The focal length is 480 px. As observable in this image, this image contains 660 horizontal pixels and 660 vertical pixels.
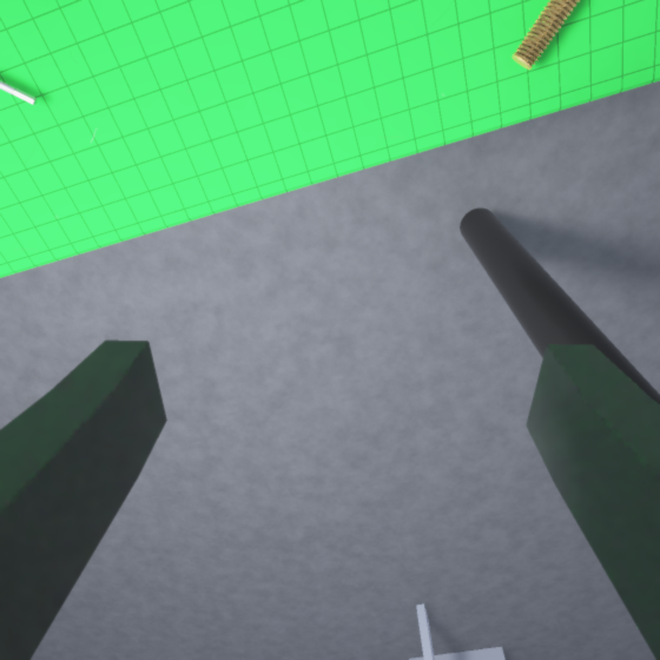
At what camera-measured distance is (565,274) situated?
1273 millimetres

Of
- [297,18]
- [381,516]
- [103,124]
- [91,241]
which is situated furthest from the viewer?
[381,516]

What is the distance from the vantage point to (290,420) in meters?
1.55

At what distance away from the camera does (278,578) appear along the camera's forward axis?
2.00 m

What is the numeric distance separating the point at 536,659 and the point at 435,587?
0.81 metres

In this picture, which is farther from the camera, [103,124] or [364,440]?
[364,440]

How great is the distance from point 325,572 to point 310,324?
1.19 m

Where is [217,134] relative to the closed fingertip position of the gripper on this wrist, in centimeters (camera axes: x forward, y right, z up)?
(16.4, -6.5, 11.8)

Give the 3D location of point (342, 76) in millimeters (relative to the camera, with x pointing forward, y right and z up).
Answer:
(245, 6, 131)

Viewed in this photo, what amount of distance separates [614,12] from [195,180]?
0.23 m

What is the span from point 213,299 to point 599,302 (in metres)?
1.07

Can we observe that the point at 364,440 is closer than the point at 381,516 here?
Yes

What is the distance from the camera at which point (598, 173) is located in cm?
113.9

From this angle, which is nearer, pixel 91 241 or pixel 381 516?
pixel 91 241

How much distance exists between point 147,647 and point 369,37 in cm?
281.4

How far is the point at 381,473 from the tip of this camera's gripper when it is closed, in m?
1.66

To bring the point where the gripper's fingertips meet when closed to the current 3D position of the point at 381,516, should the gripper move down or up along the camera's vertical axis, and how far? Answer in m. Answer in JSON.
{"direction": "down", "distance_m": 0.690}

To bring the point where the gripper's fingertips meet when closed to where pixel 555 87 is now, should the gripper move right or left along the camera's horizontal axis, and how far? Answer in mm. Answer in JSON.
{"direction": "right", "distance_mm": 114}

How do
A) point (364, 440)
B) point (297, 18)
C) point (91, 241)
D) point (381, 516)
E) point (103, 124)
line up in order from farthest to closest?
point (381, 516) → point (364, 440) → point (91, 241) → point (103, 124) → point (297, 18)

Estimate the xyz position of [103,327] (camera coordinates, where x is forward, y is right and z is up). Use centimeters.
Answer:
(137.7, -65.6, 0.9)

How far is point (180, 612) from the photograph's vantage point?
7.026 feet

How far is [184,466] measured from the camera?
1.66m

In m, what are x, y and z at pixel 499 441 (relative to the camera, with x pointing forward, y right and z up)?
(1.586, 0.563, -0.371)

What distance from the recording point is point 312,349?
1.41 meters

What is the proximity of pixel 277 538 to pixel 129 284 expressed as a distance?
1.14 metres

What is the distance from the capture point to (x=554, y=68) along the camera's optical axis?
0.24 meters

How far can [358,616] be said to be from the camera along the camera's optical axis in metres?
2.14
